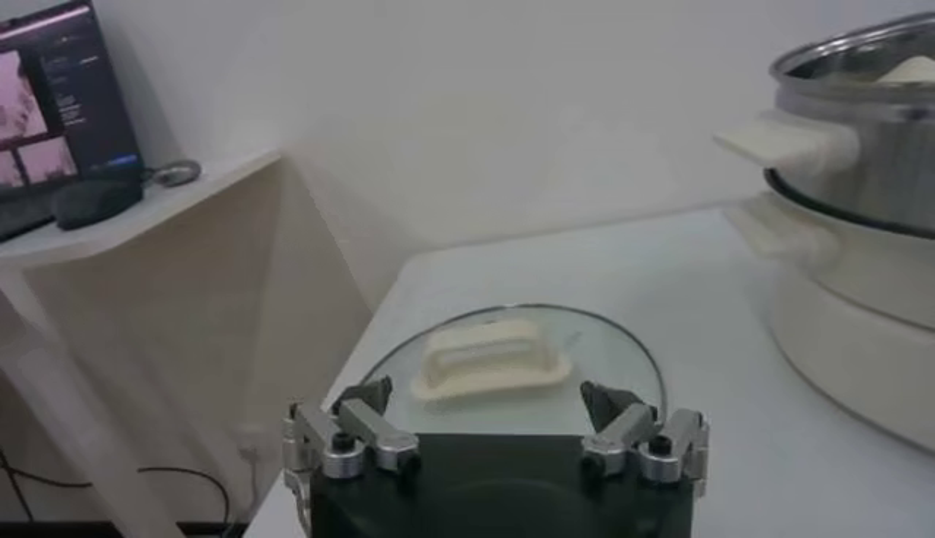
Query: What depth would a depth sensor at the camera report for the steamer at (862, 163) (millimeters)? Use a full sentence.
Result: The z-distance from the camera to the steamer at (862, 163) is 248 millimetres.
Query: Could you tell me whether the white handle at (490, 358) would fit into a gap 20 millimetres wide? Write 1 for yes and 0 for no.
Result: 0
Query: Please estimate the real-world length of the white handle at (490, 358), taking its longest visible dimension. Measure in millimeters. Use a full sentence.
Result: At full length, the white handle at (490, 358) measures close to 118 millimetres.
